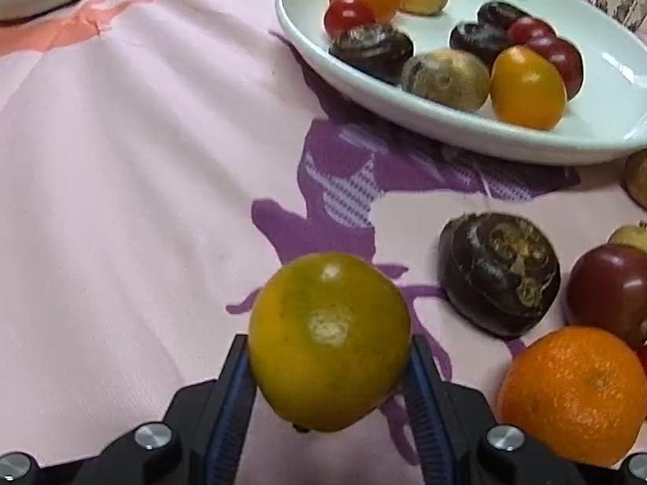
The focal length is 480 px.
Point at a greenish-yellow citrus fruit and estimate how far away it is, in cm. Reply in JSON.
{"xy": [329, 339], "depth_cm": 9.7}
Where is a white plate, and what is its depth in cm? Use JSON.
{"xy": [633, 123], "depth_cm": 23.8}
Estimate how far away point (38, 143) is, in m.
0.204
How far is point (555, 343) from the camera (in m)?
0.122
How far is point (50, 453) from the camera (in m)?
0.116
